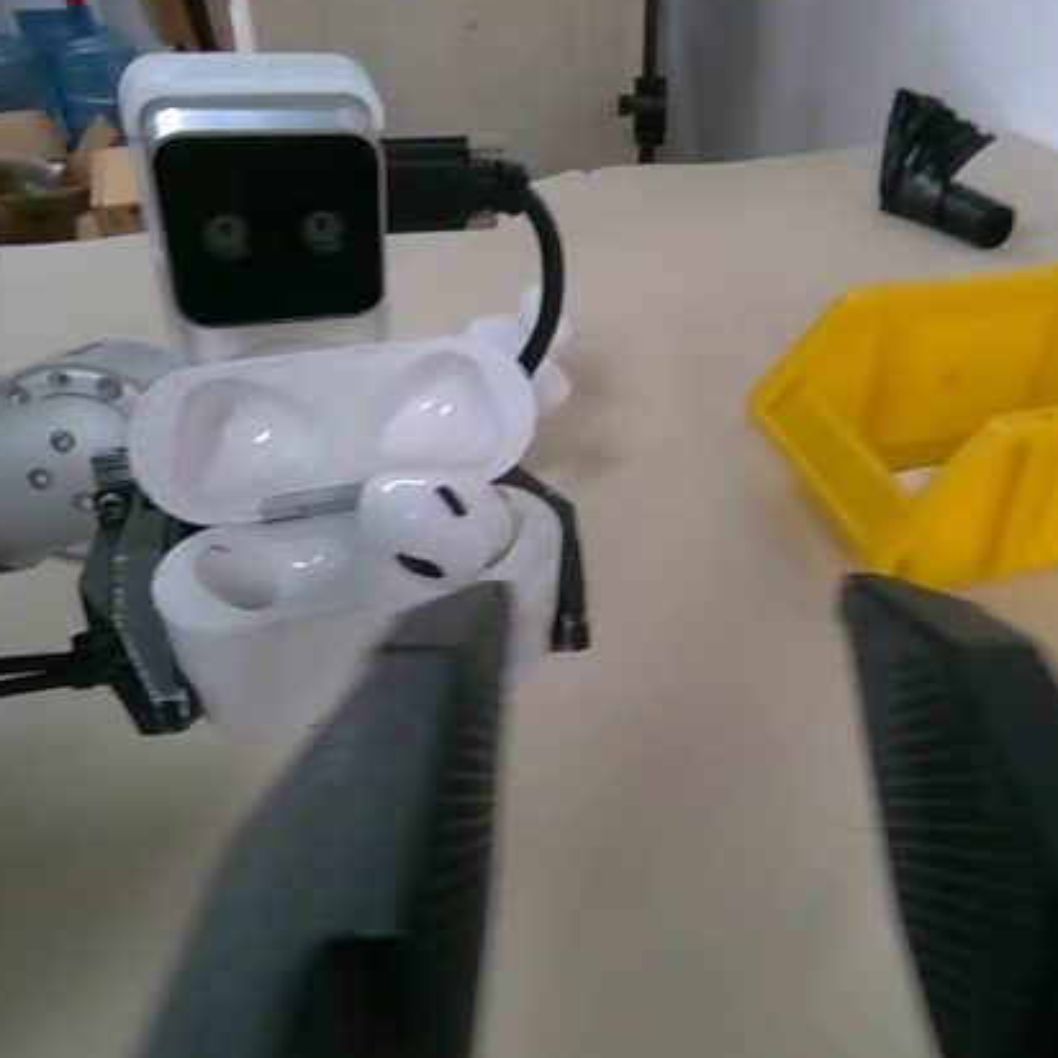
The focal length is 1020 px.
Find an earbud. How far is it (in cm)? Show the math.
Location: (440, 532)
Edge pixels: (361, 528), (515, 536)
Apparent span = √((515 - 361)² + (536 - 528)²) = 154 px
Real span ≈ 2.2 cm
Depth = focal length × real span / apparent span = 1020 × 2.2 / 154 = 14.6 cm
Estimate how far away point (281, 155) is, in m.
0.19
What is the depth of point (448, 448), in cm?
15.9
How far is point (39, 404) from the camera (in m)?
0.26
